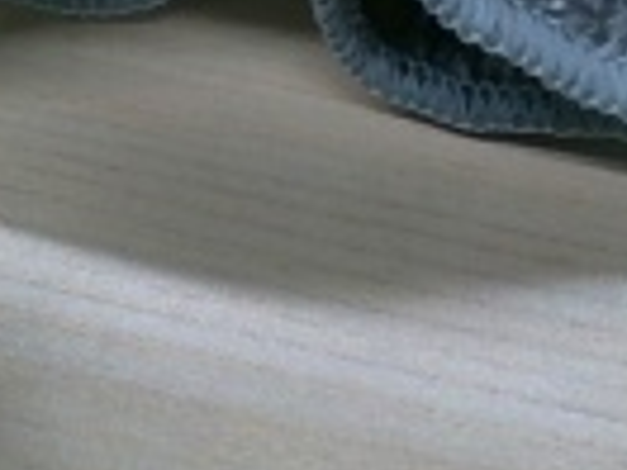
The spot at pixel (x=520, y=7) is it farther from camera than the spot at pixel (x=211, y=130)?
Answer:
nope
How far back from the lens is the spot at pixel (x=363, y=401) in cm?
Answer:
~10.0 centimeters
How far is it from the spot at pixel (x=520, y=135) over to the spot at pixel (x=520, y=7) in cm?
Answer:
~2.4 centimeters
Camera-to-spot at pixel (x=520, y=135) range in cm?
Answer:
~11.0 centimeters
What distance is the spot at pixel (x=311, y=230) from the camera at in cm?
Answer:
~10.7 centimeters
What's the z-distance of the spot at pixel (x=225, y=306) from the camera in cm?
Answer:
~10.3 centimeters
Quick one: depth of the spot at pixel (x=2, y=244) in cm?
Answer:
~10.6 centimeters
